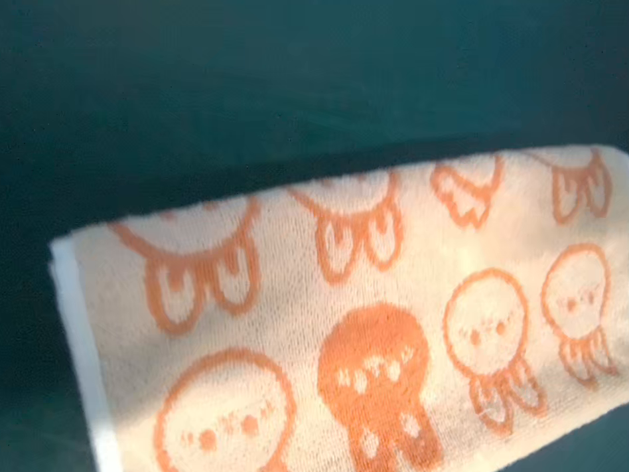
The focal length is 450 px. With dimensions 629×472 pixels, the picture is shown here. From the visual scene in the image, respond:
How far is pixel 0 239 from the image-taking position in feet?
0.457

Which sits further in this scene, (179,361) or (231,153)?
(231,153)

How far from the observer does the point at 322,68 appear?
183mm

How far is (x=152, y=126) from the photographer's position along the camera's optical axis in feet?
0.516

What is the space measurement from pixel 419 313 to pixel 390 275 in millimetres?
20

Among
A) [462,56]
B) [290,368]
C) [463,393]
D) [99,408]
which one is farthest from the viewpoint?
[462,56]

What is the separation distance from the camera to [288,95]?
177 mm

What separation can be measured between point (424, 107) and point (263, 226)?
9.9 cm

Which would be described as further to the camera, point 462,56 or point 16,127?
point 462,56

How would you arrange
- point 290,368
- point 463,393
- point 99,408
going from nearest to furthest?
point 99,408 < point 290,368 < point 463,393

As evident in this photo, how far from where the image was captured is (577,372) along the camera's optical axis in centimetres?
21.0

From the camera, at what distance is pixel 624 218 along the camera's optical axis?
0.720 feet

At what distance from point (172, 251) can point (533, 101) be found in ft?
0.626

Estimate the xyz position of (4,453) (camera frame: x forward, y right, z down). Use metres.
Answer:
(0.139, -0.098, 0.063)

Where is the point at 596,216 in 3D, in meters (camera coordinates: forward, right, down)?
(0.212, 0.132, -0.009)

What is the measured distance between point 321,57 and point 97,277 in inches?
4.59

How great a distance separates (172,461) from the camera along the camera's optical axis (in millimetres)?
143

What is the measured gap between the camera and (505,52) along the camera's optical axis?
221 millimetres

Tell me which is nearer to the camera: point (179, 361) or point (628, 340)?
point (179, 361)

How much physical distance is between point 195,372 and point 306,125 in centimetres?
9.7

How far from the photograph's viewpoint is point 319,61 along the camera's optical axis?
0.599ft

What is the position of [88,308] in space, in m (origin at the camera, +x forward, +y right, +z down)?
(0.133, -0.068, 0.020)

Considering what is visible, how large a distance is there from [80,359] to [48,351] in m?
0.019
